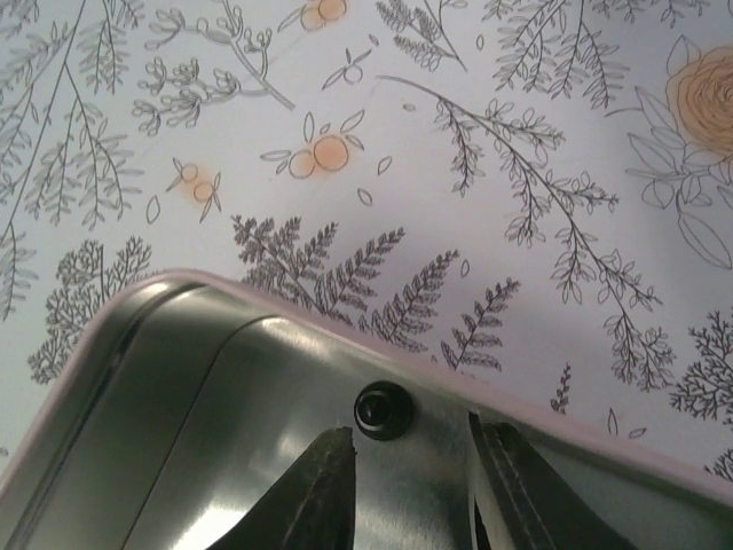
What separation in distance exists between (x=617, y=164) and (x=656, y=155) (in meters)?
0.012

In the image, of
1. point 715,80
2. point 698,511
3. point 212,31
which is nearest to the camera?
point 698,511

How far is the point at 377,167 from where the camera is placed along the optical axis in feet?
0.520

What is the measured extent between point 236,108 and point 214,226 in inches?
1.68

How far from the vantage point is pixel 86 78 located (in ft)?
0.611

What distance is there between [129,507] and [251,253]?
7.6 cm

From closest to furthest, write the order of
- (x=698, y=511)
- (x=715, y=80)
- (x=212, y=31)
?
(x=698, y=511) → (x=715, y=80) → (x=212, y=31)

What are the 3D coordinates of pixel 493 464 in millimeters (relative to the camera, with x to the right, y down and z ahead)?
(21, 31, 80)

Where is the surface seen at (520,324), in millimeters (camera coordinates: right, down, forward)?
(45, 14, 138)

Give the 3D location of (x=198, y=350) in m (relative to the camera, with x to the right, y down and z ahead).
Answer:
(-0.043, 0.020, 0.132)

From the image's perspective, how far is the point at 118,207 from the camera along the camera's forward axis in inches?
6.70

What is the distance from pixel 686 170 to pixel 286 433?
142 mm

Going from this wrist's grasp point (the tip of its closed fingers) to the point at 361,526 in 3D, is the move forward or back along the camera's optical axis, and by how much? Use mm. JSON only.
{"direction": "forward", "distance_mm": 37}

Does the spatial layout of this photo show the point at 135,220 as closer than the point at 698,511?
No

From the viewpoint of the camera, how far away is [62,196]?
6.89 inches

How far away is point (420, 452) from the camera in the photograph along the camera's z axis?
0.132 m

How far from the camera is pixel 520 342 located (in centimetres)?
13.7

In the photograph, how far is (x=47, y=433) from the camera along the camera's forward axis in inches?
3.82

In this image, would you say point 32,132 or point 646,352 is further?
point 32,132

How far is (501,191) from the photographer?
149 mm

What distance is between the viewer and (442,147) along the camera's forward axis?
6.16 inches

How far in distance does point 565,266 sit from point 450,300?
3.5cm

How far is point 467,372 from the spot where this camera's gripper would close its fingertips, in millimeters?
47

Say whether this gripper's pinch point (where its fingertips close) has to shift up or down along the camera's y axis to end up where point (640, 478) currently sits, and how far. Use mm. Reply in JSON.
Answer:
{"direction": "down", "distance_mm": 19}

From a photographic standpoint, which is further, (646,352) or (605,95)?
(605,95)

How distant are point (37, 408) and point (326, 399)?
0.296 feet

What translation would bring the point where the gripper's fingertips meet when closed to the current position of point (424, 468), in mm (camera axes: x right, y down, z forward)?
(5, 17, 36)
